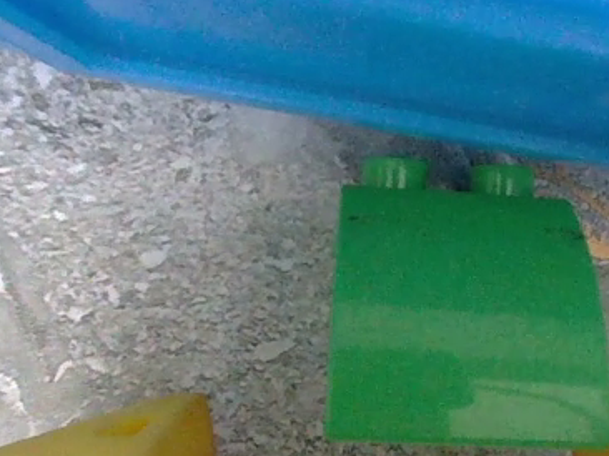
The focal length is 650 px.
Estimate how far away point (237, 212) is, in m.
0.100
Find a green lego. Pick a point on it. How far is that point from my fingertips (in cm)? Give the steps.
Where the fingertips would meet: at (395, 423), depth ≈ 9.3 cm
Green lego: at (470, 342), depth ≈ 7.3 cm
Ahead = object depth - fingertip depth = 7.3 - 9.3 = -2.0 cm
Right of the fingertips ≈ 0.8 cm
Down from the fingertips ≈ -1.7 cm
Distance = sqrt(ahead^2 + right^2 + down^2) = sqrt((-2.0)^2 + 0.8^2 + (-1.7)^2) = 2.7 cm
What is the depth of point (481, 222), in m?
0.082
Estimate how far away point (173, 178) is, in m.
0.100
